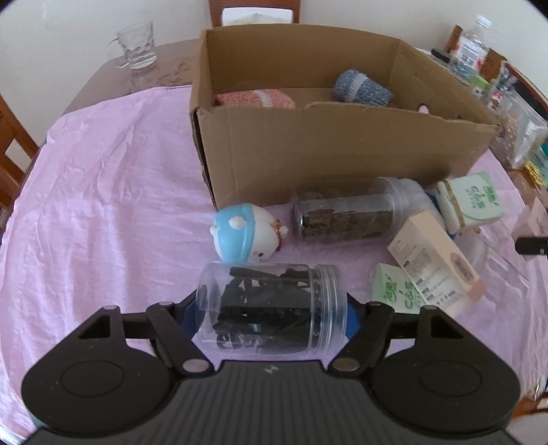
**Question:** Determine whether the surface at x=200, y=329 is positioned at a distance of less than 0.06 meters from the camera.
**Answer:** No.

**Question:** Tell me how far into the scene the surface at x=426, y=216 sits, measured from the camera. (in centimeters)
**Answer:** It's roughly 16.1 centimeters from the lens.

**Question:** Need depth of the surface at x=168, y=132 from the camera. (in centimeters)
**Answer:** Looks like 27.6 centimeters.

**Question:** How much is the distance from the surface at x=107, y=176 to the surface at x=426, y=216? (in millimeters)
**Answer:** That's roughly 309 millimeters.

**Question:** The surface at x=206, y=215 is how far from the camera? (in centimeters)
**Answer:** Its depth is about 21.9 centimeters.

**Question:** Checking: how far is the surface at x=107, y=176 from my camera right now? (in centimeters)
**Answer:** 23.7 centimeters from the camera.

